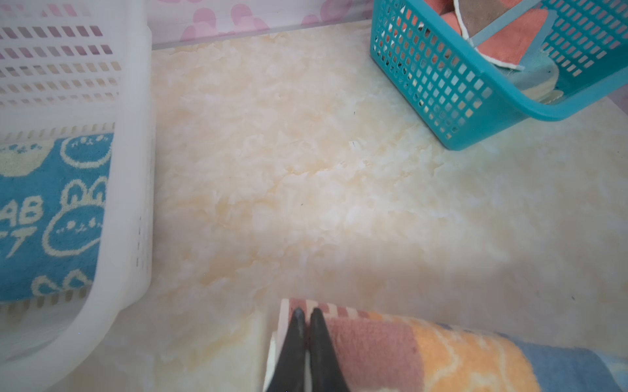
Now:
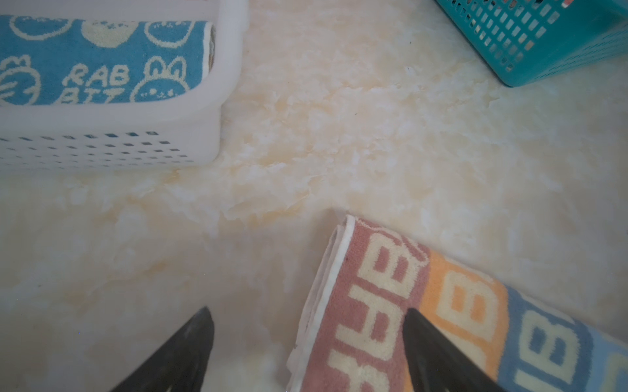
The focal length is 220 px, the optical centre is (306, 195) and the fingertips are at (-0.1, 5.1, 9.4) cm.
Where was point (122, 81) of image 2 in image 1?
[34, 217]
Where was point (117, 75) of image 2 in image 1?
[28, 210]
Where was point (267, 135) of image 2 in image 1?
[207, 245]
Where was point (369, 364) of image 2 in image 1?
out of view
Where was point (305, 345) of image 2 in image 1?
out of view
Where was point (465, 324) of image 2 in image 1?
out of view
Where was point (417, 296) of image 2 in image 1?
out of view
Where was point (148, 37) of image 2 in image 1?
[65, 160]
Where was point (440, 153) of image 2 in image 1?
[389, 237]
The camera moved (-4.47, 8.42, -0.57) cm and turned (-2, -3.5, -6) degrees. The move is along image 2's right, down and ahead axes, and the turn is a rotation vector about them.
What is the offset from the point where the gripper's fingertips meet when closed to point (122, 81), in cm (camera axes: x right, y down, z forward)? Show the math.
Match in image 1: (34, 217)
Lens distortion: small, but non-square pixels can throw off triangulation
Depth ≈ 19.7 cm
Right of the camera ≈ -16.5 cm
Down from the camera ≈ -9.6 cm
From the fingertips = (right, down, depth) - fingertips = (-16.5, -9.6, 19.7) - (-0.1, 5.1, 9.4) = (-16.4, -14.7, 10.3) cm
Between the fingers? no
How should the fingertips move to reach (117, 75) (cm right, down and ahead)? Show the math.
Match in image 1: (28, 210)
Lens distortion: small, but non-square pixels can throw off triangulation
Depth ≈ 19.8 cm
Right of the camera ≈ -17.0 cm
Down from the camera ≈ -10.1 cm
From the fingertips = (right, down, depth) - fingertips = (-17.0, -10.1, 19.8) - (-0.1, 5.1, 9.4) = (-16.9, -15.2, 10.4) cm
Between the fingers? no
